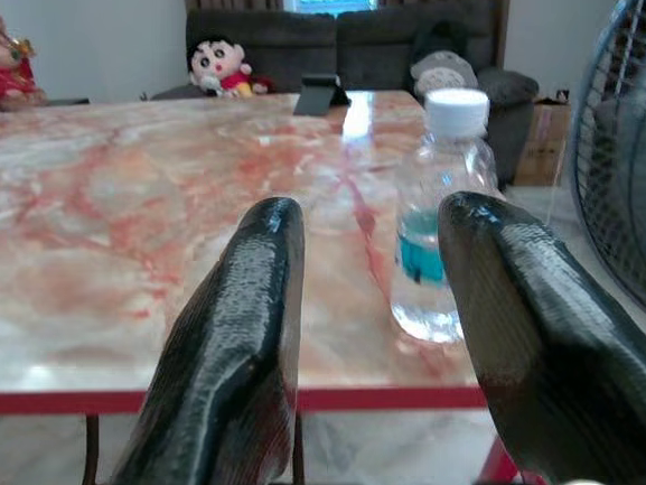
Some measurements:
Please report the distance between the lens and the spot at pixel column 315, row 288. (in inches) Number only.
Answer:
12.7
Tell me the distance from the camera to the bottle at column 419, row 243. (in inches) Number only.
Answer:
9.3
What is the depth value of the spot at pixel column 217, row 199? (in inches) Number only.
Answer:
18.7
